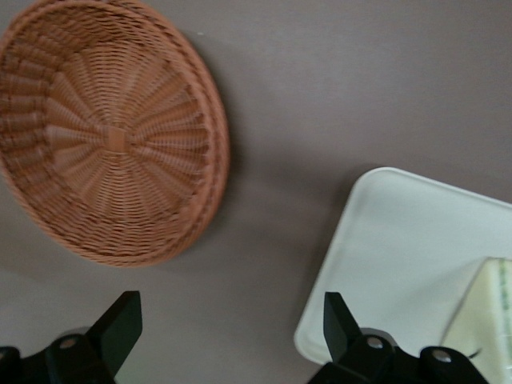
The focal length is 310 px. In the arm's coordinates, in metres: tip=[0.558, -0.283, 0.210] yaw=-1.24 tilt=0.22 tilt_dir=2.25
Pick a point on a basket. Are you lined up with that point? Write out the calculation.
Basket: at (112, 137)
Where the gripper would land: (284, 198)
Offset right in the picture ≈ -0.207 m
Offset up in the picture ≈ 0.071 m
Picture right, in the arm's axes = (cos(yaw), sin(yaw)) = (cos(-1.24), sin(-1.24)) = (0.325, -0.946)
Picture up, in the arm's axes = (-sin(yaw), cos(yaw)) = (0.946, 0.325)
Move = offset right × picture right + offset up × picture up = -0.207 × (0.325, -0.946) + 0.071 × (0.946, 0.325) = (0.000, 0.219) m
Goal = tip + move = (0.558, -0.283) + (0.000, 0.219) = (0.558, -0.064) m
Distance to move = √(0.000² + 0.219²) = 0.219 m
Lined up (within 0.02 m)? 0.219 ≥ 0.02, so no
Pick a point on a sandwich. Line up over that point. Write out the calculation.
Sandwich: at (488, 312)
Where the gripper would land: (284, 198)
Offset right in the picture ≈ 0.213 m
Offset up in the picture ≈ -0.102 m
Picture right, in the arm's axes = (cos(yaw), sin(yaw)) = (cos(-1.24), sin(-1.24)) = (0.325, -0.946)
Picture up, in the arm's axes = (-sin(yaw), cos(yaw)) = (0.946, 0.325)
Move = offset right × picture right + offset up × picture up = 0.213 × (0.325, -0.946) + (-0.102) × (0.946, 0.325) = (-0.027, -0.235) m
Goal = tip + move = (0.558, -0.283) + (-0.027, -0.235) = (0.531, -0.518) m
Distance to move = √((-0.027)² + (-0.235)²) = 0.237 m
Lined up before the move (within 0.02 m)? 0.237 ≥ 0.02, so no
